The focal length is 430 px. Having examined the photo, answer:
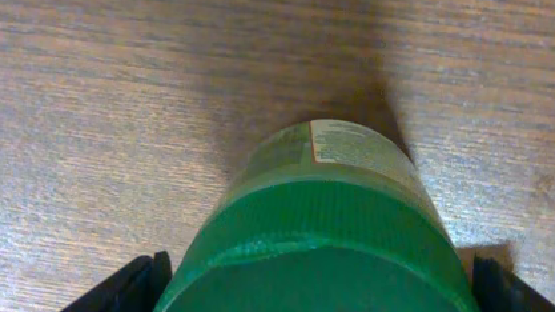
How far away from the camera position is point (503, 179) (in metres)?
0.149

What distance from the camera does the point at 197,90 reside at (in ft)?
0.506

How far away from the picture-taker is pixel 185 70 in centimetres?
15.3

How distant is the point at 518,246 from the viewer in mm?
156

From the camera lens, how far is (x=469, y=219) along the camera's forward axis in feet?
0.509

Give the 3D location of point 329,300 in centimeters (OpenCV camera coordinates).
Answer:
(0.9, 2.3, 7.2)

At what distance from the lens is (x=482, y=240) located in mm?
157

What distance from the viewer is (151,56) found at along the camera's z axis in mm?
153

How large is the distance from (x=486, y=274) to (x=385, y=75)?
0.079 meters

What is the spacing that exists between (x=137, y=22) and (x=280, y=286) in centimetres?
11.3

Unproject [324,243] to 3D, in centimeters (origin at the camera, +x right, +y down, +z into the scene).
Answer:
(0.8, 1.4, 7.2)

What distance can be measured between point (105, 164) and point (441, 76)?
126 mm

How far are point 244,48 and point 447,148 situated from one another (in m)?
0.079

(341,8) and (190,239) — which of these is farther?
(190,239)

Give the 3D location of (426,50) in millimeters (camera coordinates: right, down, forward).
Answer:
(50, -35, 139)

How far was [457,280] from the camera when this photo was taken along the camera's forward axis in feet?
0.259

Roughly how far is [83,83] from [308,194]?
11.1cm

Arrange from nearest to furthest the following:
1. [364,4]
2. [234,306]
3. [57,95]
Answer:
1. [234,306]
2. [364,4]
3. [57,95]

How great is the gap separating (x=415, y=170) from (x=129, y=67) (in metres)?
0.108

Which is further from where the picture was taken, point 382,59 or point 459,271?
point 382,59

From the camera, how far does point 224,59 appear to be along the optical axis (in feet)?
0.491

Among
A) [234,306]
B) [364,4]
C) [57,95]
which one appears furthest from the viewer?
[57,95]

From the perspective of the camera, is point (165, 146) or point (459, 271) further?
point (165, 146)
